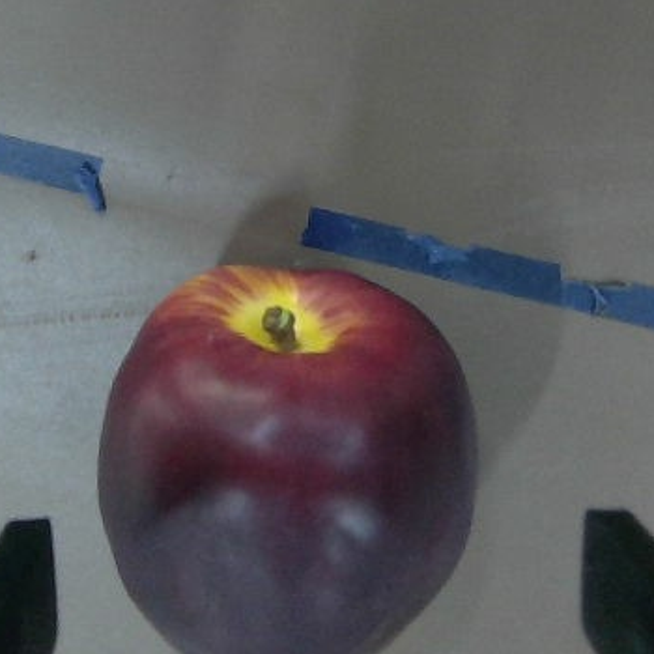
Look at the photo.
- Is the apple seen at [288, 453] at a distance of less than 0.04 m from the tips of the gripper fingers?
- Yes.
